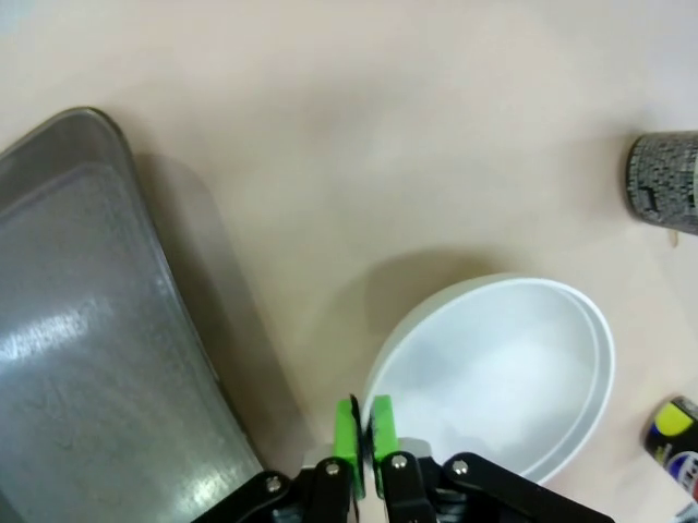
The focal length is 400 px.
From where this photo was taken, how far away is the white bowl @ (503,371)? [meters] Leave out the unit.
0.156
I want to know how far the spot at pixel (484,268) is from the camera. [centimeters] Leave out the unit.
18.7
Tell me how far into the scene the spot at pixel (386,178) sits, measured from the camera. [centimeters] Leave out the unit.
16.6
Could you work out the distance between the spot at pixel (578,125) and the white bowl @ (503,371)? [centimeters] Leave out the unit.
13.3
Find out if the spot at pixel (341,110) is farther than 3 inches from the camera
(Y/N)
Y
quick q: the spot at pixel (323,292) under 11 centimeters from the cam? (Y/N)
N
